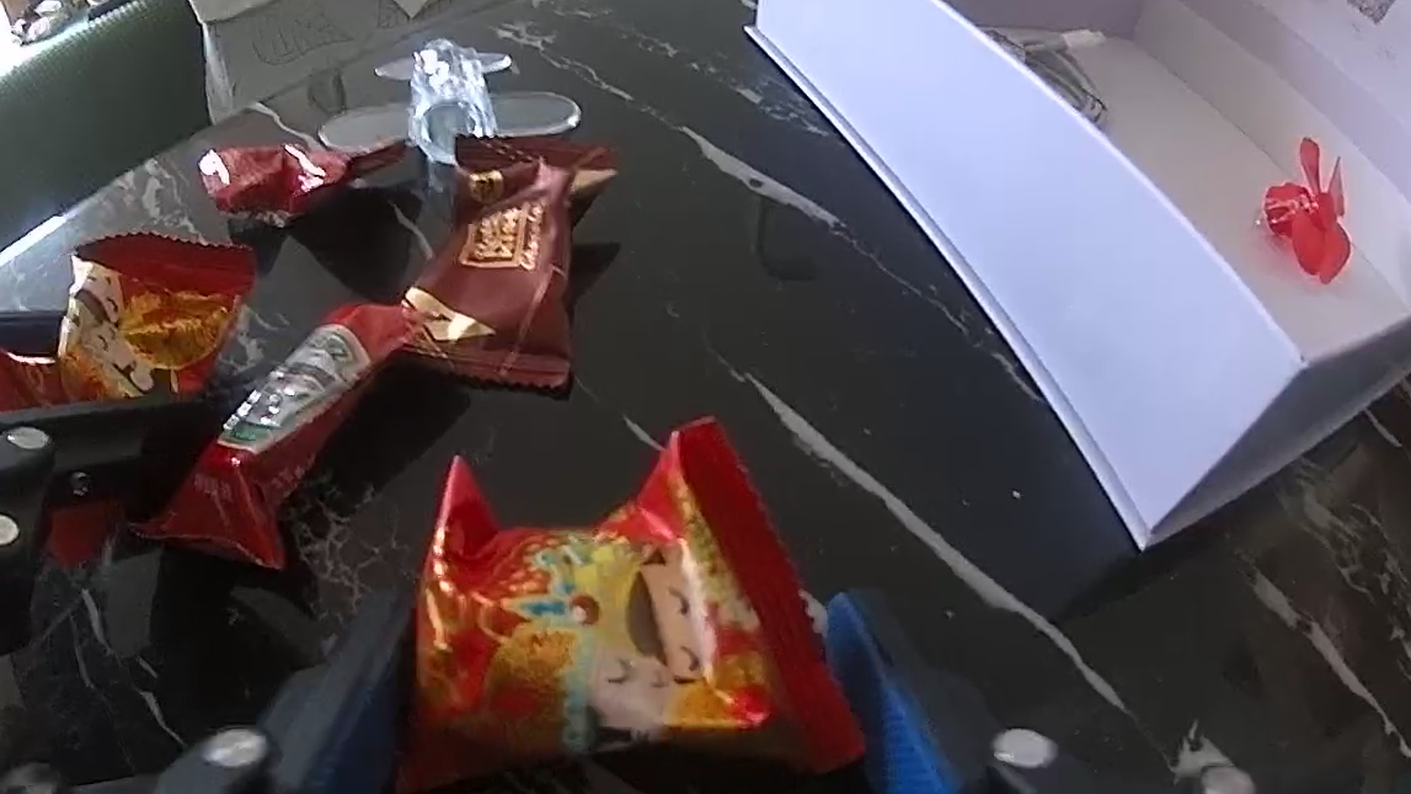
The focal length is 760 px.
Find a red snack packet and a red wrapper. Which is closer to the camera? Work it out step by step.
Red snack packet: at (646, 624), depth ~ 9.5 cm
Red wrapper: at (490, 303), depth ~ 16.2 cm
Comparison: 9.5 < 16.2
Answer: red snack packet
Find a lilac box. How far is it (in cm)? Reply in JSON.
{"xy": [1111, 270], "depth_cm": 12.8}
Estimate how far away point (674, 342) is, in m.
0.165
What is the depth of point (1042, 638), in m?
0.121
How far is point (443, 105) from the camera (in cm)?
19.7
